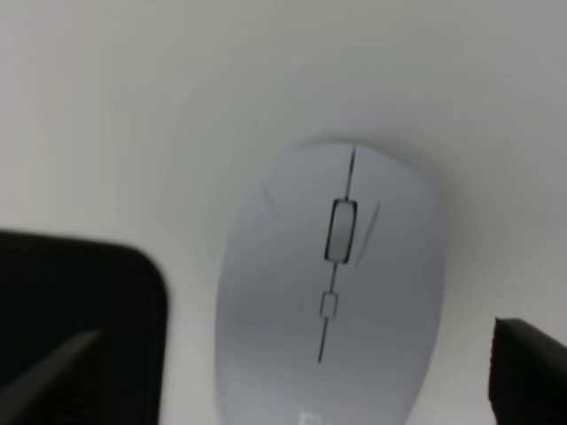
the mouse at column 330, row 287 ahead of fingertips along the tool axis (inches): 1.5
